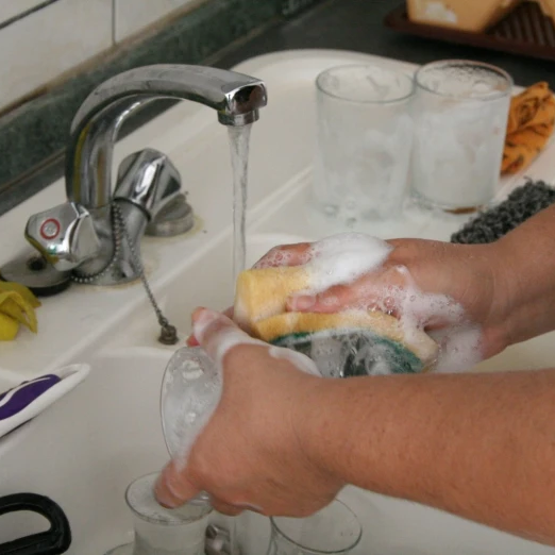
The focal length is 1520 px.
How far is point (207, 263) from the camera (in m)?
0.92
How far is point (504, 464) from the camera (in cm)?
59.8
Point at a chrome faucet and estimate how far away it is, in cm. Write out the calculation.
Position in the image: (141, 175)
Edge pixels: (56, 269), (205, 67)
Size in the image = √((205 − 56)² + (269 − 67)²) = 251 px
Actual size ≈ 13.8 cm
Depth = focal length × actual size ÷ size in the image = 1520 × 13.8 ÷ 251 = 83.6 cm
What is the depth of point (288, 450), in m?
0.65
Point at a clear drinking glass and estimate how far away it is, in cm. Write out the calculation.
Position in the image: (362, 141)
Edge pixels: (359, 220), (366, 65)
Size in the image = √((366 − 359)² + (220 − 65)²) = 155 px
Actual size ≈ 9.7 cm
Depth = focal length × actual size ÷ size in the image = 1520 × 9.7 ÷ 155 = 95.1 cm
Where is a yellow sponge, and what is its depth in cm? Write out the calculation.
Position in the image: (326, 326)
Edge pixels: (235, 295), (433, 360)
Size in the image = √((433 − 235)² + (360 − 295)²) = 208 px
Actual size ≈ 10.1 cm
Depth = focal length × actual size ÷ size in the image = 1520 × 10.1 ÷ 208 = 73.8 cm
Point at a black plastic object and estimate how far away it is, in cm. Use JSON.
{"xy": [20, 544], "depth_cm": 71.9}
